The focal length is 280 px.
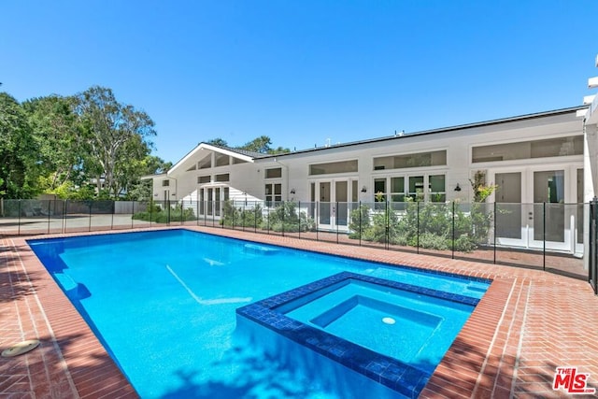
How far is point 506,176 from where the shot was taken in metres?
8.91

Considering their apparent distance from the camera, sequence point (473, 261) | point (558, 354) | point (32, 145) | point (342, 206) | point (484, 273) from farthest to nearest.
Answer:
1. point (32, 145)
2. point (342, 206)
3. point (473, 261)
4. point (484, 273)
5. point (558, 354)

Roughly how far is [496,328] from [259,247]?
27.4 ft

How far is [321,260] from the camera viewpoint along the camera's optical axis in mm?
8438

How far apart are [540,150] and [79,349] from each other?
11330 millimetres

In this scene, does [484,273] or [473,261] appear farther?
[473,261]

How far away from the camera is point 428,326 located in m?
4.36

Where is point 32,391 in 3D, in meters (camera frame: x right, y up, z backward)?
(-2.06, -1.49, -2.14)

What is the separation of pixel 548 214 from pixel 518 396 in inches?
282

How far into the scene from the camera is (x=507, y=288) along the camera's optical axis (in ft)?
16.6

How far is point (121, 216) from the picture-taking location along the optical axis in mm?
23656

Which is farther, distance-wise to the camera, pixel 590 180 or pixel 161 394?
pixel 590 180

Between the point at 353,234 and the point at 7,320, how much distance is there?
9.40m

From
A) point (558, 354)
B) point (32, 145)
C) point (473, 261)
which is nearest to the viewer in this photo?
point (558, 354)

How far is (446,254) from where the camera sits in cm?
802

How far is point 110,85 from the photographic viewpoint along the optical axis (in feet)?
84.3

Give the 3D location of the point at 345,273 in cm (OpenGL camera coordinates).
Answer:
(107, -171, -640)

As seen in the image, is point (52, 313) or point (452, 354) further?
point (52, 313)

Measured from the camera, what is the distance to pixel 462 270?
6.30m

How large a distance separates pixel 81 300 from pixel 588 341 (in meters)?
7.86

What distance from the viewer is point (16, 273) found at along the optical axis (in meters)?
5.82

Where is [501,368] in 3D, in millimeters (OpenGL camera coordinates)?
(1844, -1542, -2525)

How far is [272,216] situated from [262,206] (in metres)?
1.49
